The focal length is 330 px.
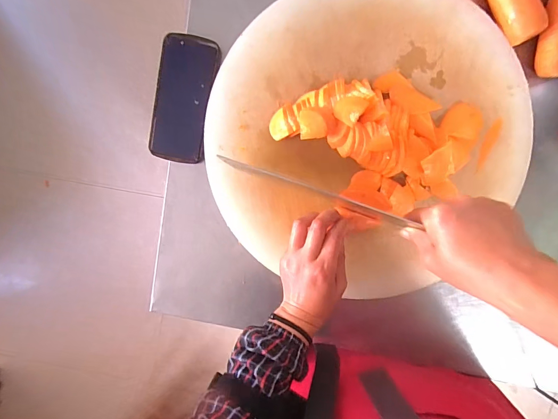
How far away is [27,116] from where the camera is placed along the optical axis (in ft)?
4.624

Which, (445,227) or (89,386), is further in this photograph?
(89,386)

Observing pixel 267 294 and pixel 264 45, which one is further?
pixel 267 294

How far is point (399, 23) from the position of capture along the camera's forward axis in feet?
1.349

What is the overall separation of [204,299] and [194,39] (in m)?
0.373

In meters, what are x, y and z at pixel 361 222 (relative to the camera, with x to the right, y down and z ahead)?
(0.102, 0.016, 0.408)

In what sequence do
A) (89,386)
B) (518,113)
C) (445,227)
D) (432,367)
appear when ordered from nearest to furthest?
(445,227) < (518,113) < (432,367) < (89,386)

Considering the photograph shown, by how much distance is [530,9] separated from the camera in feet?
1.260

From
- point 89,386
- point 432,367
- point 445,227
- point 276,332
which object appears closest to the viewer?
point 445,227

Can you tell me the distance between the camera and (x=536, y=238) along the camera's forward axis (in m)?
0.459

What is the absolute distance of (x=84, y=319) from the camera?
163.2cm

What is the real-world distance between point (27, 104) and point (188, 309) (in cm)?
141.8

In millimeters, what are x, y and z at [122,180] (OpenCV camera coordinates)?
(-690, -126, 1456)

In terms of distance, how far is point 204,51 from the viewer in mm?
449

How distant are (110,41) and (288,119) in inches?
49.68

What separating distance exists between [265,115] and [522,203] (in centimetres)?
37.4

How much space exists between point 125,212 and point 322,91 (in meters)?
1.349

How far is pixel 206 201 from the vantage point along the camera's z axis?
483 millimetres

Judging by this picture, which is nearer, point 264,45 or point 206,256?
point 264,45

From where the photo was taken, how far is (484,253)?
26.3 cm

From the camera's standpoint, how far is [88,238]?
1.495 metres

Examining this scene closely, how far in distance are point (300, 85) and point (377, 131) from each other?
0.386ft

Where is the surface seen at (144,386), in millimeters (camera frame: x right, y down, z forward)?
(-571, 747, 1396)
